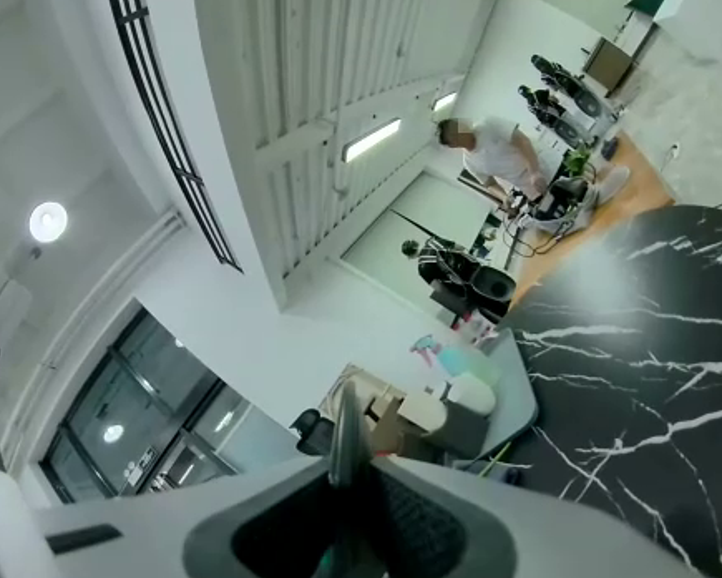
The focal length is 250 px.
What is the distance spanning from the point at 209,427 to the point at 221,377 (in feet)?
2.449

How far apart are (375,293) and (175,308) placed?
9.541 feet

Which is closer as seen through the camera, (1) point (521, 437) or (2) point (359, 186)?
(1) point (521, 437)

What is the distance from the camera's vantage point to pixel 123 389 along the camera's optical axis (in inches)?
103.44

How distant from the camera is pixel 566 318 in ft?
1.303

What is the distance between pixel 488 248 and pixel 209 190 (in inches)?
189.47

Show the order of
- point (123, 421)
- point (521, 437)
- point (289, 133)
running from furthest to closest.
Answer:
1. point (123, 421)
2. point (289, 133)
3. point (521, 437)

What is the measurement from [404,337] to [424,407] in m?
2.935

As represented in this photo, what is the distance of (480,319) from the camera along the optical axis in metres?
3.088

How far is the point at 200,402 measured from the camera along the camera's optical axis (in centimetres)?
274.9

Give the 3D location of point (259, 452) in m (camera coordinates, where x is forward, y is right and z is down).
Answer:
(2.607, -1.302, 2.053)

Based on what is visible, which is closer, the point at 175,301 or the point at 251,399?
the point at 251,399

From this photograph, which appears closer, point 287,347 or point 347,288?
point 287,347

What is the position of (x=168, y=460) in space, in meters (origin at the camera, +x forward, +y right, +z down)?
(2.298, -2.593, 2.189)

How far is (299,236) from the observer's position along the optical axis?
3283mm

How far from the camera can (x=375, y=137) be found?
2.769 m

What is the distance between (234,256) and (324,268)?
1.269 m

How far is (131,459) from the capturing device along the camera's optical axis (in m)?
2.163

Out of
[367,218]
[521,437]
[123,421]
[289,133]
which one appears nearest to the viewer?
[521,437]

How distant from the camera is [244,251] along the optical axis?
2.393 meters

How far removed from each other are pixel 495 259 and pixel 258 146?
4.319 m

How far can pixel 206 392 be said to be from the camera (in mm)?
2816

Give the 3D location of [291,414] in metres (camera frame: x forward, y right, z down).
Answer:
(2.675, -0.840, 1.487)
